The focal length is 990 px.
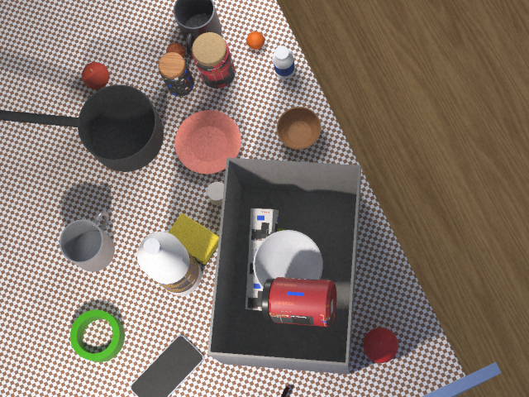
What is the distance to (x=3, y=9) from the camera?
2283mm

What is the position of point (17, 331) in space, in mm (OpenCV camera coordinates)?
(-524, 282, 2093)

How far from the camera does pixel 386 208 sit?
9.589ft

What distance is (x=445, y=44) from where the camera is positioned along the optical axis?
3.03 meters

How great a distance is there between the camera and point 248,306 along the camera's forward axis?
77.86 inches

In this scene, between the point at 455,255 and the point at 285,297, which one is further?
the point at 455,255

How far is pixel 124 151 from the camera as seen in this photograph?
7.105 feet

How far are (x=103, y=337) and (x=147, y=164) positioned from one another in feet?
1.26

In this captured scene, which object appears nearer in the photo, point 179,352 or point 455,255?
point 179,352

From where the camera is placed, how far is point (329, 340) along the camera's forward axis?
2025 mm

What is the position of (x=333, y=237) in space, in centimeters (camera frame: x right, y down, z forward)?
(14.5, 8.3, 207.7)

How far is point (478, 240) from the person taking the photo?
9.432 feet

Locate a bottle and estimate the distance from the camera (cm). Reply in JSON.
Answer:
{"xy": [283, 62], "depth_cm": 210.2}

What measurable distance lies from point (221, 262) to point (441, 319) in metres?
1.12

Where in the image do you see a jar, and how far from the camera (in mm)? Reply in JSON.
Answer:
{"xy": [176, 74], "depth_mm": 2071}

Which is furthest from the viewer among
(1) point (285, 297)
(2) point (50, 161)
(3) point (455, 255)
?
(3) point (455, 255)

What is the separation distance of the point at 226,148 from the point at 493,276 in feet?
3.53

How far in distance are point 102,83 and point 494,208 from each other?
129.1 centimetres

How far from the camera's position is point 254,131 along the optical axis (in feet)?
7.07
